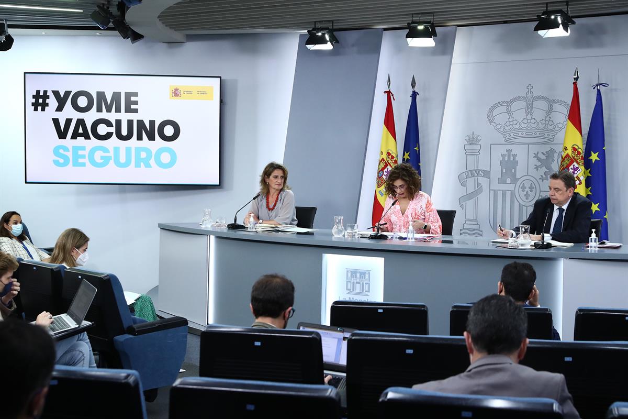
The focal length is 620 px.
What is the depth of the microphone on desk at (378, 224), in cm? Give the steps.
Edge pixels: (394, 199), (377, 238)
Real span ≈ 32.3 cm
Apparent span = √((394 - 377)² + (238 - 199)²) = 43 px
Depth = focal length × real span / apparent span = 620 × 32.3 / 43 = 465.7 cm
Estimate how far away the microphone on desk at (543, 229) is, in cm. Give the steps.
Edge pixels: (547, 209), (544, 248)
Real span ≈ 25.7 cm
Apparent span = √((547 - 544)² + (248 - 209)²) = 39 px
Depth = focal length × real span / apparent span = 620 × 25.7 / 39 = 408.6 cm
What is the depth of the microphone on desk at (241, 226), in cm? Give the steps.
Edge pixels: (258, 192), (233, 229)
Real span ≈ 38.4 cm
Apparent span = √((258 - 233)² + (229 - 192)²) = 45 px
Depth = focal length × real span / apparent span = 620 × 38.4 / 45 = 529.1 cm
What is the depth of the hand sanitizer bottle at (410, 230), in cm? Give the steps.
Edge pixels: (411, 221), (409, 240)
Real span ≈ 13.8 cm
Apparent span = √((411 - 409)² + (240 - 221)²) = 19 px
Depth = focal length × real span / apparent span = 620 × 13.8 / 19 = 450.3 cm
